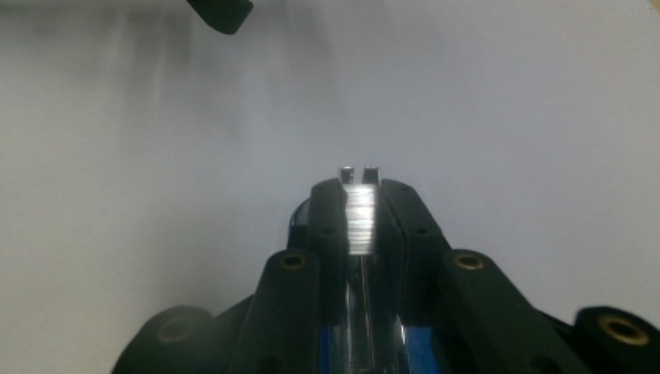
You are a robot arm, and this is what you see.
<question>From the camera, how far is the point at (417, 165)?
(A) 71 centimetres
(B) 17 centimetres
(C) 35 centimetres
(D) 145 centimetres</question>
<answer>B</answer>
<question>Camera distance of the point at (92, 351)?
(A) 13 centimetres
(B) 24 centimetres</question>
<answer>A</answer>
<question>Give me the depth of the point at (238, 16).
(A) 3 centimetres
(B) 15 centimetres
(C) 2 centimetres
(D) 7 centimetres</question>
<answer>B</answer>
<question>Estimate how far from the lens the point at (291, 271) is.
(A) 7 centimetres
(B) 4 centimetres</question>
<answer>A</answer>
